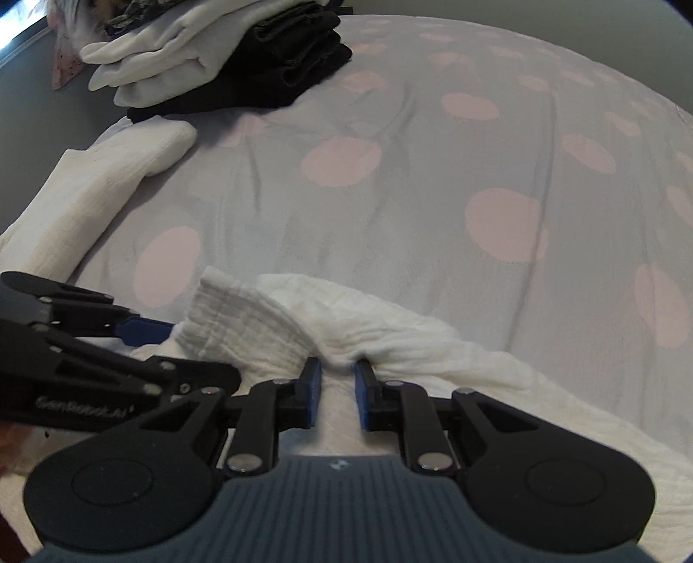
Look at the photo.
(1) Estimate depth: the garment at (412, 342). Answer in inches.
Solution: ~5.1 inches
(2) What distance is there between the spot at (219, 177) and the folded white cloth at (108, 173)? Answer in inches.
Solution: ~4.9 inches
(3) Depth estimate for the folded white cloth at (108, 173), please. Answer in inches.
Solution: ~9.7 inches
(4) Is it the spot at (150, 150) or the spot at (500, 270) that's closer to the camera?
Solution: The spot at (500, 270)
